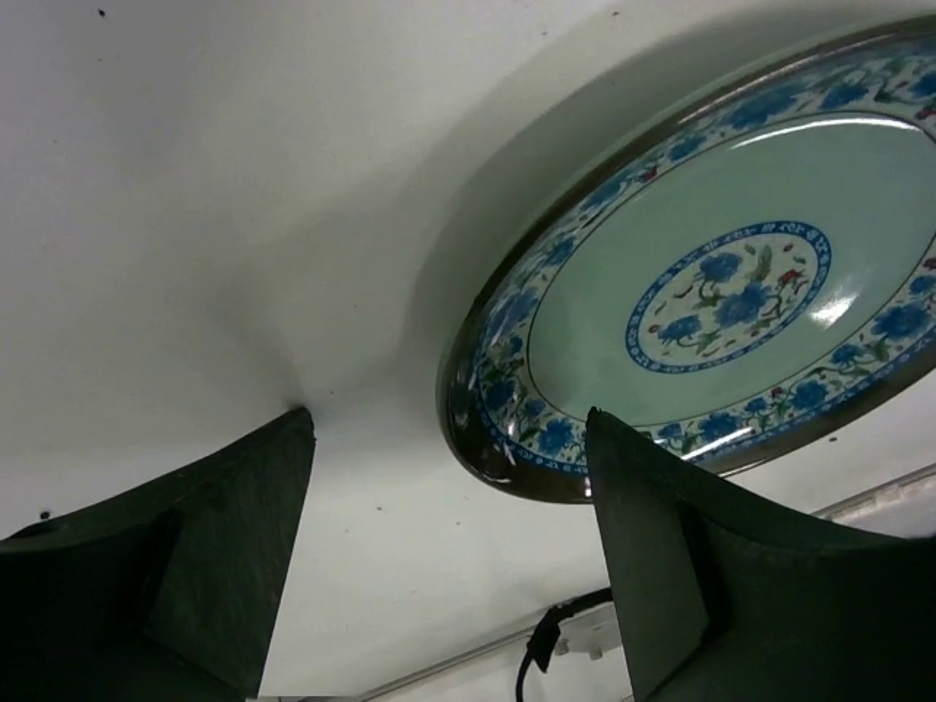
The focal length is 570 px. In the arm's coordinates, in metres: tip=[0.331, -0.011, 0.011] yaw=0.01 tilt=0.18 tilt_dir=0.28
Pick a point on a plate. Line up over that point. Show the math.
Plate: pixel (726, 291)
Where the gripper would land: (447, 423)
Offset right in the image ≈ 0.071 m
Offset up in the image ≈ 0.028 m
Image right, in the arm's axes = (cos(yaw), sin(yaw)) = (cos(0.01), sin(0.01)) = (1.000, 0.010)
Image up, in the arm's axes = (-sin(yaw), cos(yaw)) = (-0.010, 1.000)
Move = offset right × image right + offset up × image up = 0.071 × (1.000, 0.010) + 0.028 × (-0.010, 1.000) = (0.071, 0.029) m
New position = tip + move = (0.331, -0.011) + (0.071, 0.029) = (0.402, 0.018) m
Length of the move = √(0.071² + 0.029²) = 0.077 m
Lined up already (within 0.02 m)? 0.077 ≥ 0.02, so no
